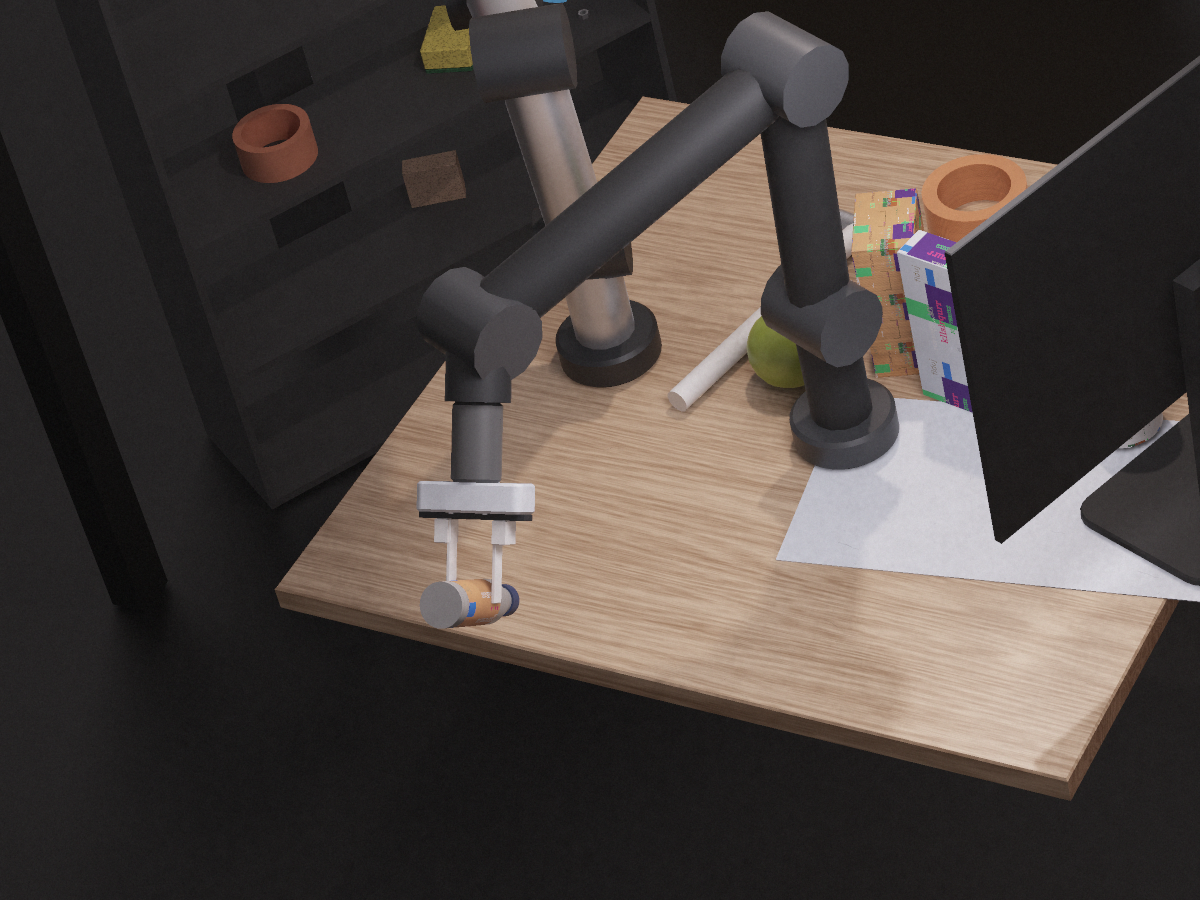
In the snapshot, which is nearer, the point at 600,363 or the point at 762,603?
the point at 762,603

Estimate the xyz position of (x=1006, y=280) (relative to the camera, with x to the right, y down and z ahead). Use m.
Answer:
(0.342, -0.143, 3.305)

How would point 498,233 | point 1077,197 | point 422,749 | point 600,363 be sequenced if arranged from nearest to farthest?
point 1077,197 → point 600,363 → point 422,749 → point 498,233

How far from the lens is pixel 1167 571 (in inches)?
141.54

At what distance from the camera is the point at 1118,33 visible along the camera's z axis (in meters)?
5.511

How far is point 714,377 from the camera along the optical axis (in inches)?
153.59

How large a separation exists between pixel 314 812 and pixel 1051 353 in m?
1.578

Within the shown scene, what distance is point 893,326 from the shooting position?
3.828 metres

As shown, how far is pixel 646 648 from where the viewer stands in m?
3.658

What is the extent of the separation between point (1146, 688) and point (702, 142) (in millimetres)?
1315

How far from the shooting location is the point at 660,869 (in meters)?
4.516

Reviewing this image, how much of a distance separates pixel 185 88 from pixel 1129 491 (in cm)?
151.8

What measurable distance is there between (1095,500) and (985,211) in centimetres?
41.3

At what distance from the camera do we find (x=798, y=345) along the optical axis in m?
3.726

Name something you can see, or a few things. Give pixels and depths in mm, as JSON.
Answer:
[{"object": "bottle", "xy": [465, 603], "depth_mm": 3512}]

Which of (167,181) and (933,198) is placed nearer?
(933,198)

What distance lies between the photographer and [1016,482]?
135.26 inches

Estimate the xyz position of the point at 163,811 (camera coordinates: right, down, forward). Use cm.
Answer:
(-52.7, 43.7, 474.1)
